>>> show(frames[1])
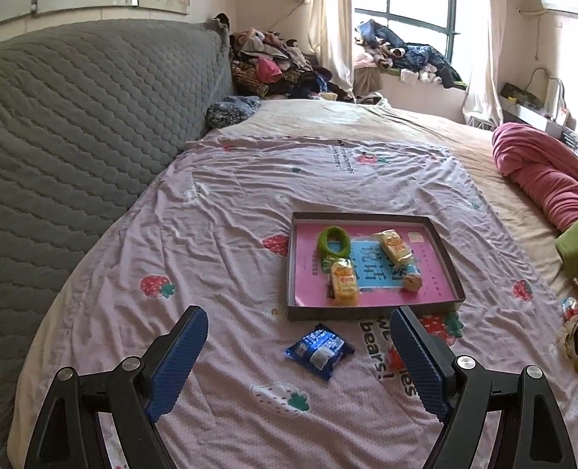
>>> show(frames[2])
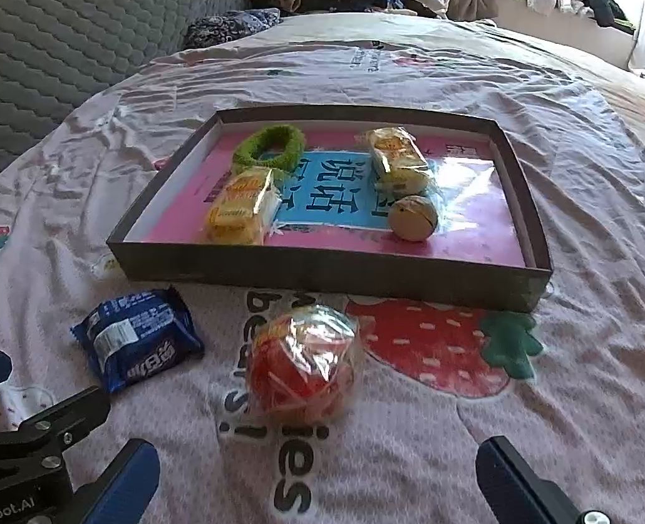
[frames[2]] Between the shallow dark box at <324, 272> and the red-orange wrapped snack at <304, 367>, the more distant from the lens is the shallow dark box.
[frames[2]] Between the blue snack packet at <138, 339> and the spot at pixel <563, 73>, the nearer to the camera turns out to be the blue snack packet at <138, 339>.
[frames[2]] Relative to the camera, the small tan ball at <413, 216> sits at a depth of 25.3 centimetres.
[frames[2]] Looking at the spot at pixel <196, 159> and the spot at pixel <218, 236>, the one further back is the spot at pixel <196, 159>.
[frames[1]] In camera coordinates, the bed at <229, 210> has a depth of 59.0 centimetres.
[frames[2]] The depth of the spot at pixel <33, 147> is 50.2 centimetres.
